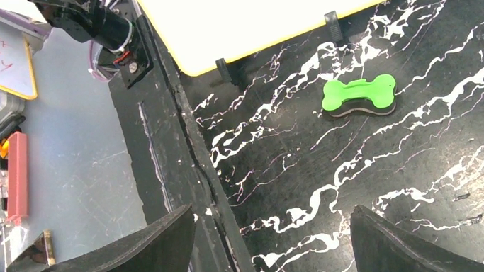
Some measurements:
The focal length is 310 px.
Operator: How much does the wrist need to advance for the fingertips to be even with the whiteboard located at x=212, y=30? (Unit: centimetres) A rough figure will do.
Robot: approximately 30 centimetres
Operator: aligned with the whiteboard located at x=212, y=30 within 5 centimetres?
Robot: no
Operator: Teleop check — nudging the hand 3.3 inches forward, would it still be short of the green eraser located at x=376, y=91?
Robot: yes
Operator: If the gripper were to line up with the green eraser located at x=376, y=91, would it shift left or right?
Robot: right
